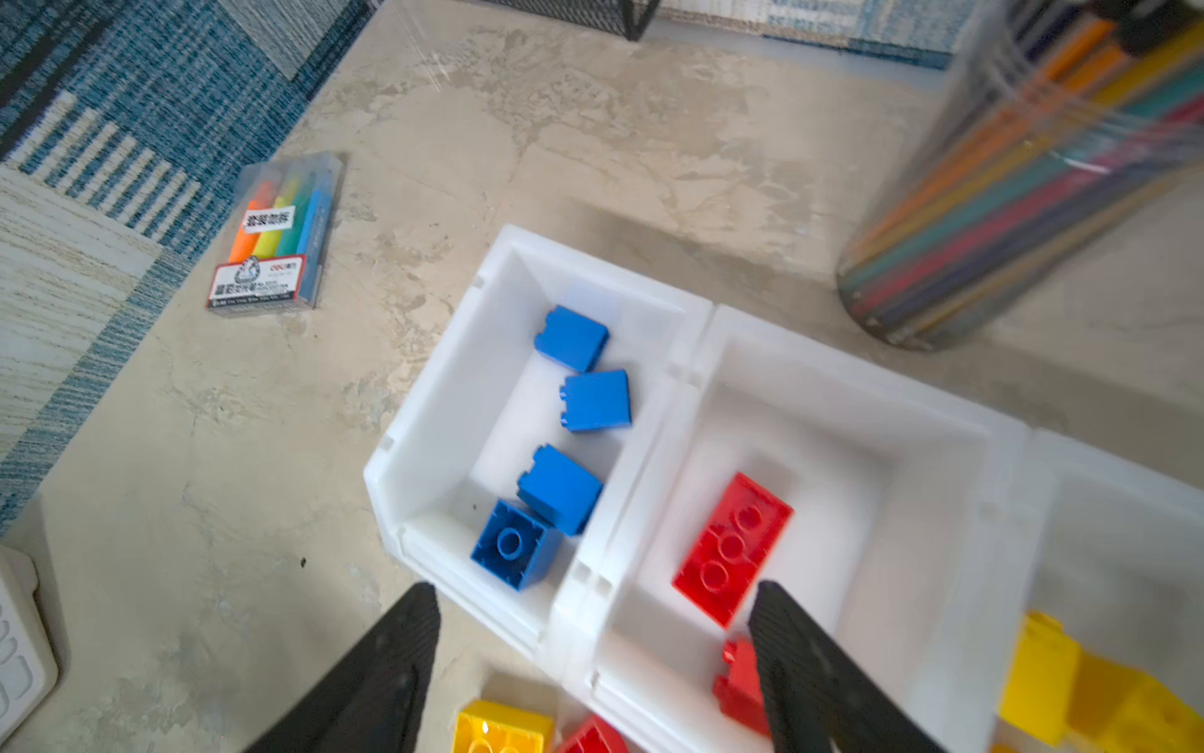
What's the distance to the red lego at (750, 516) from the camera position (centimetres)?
21.7 centimetres

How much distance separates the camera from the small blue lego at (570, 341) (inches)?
10.7 inches

